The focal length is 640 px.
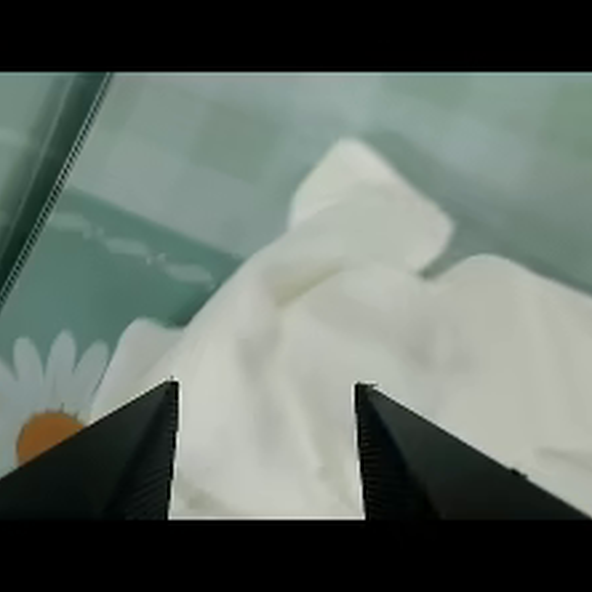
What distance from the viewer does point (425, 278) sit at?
320 millimetres

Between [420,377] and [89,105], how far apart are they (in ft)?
0.733

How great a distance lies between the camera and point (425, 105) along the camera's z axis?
32.6 cm

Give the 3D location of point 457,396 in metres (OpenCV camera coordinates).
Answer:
(0.077, 0.048, 0.309)

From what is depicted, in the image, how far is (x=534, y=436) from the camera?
303 millimetres

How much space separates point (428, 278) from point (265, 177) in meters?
0.097

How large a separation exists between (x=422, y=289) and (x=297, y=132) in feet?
0.337

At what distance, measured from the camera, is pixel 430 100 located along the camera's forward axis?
326 millimetres

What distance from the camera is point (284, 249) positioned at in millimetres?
313

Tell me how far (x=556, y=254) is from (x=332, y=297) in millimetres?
110

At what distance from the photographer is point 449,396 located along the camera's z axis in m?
0.309

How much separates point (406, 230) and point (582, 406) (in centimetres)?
11.7

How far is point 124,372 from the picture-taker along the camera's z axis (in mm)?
326

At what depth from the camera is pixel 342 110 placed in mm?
329

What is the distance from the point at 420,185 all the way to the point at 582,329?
0.338 ft

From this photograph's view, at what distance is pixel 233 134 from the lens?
0.333 meters

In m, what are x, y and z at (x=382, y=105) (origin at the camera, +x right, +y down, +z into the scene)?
(0.044, -0.097, 0.328)

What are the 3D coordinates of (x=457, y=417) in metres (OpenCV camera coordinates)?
(0.077, 0.058, 0.308)
